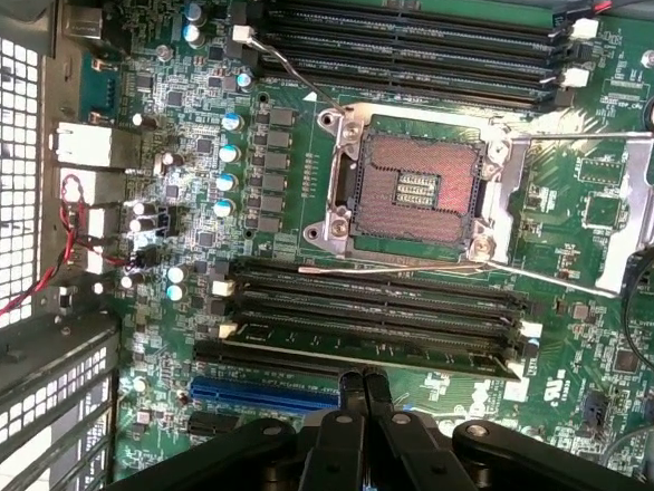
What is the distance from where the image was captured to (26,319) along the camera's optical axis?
18.9 centimetres

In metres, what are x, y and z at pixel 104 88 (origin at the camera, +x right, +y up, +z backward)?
(-0.107, 0.076, -0.212)

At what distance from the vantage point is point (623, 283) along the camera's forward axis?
158mm

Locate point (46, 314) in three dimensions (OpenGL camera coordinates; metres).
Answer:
(-0.129, -0.032, -0.201)

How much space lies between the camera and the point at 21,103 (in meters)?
0.17

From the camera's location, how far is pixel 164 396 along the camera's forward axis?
0.774 feet

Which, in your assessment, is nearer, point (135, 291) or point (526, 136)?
point (526, 136)

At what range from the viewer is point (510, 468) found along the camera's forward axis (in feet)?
0.30

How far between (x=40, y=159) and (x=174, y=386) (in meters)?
0.13

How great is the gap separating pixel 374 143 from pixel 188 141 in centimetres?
9.2

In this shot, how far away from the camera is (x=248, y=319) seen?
8.77 inches

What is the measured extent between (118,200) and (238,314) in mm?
82

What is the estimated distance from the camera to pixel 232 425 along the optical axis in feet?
0.75

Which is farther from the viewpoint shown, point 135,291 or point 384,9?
point 135,291

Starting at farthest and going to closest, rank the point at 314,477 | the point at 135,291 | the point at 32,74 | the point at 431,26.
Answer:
the point at 135,291, the point at 431,26, the point at 32,74, the point at 314,477

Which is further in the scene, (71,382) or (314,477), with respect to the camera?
(71,382)

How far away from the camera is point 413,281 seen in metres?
0.22

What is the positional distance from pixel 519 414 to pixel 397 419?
0.15 metres

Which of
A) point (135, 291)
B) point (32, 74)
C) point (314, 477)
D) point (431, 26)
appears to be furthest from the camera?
point (135, 291)

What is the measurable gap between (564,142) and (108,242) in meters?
0.23

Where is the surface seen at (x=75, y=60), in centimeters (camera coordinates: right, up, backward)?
(-11.3, 8.3, -19.8)

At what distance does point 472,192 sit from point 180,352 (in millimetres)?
170

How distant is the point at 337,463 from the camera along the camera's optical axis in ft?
0.28
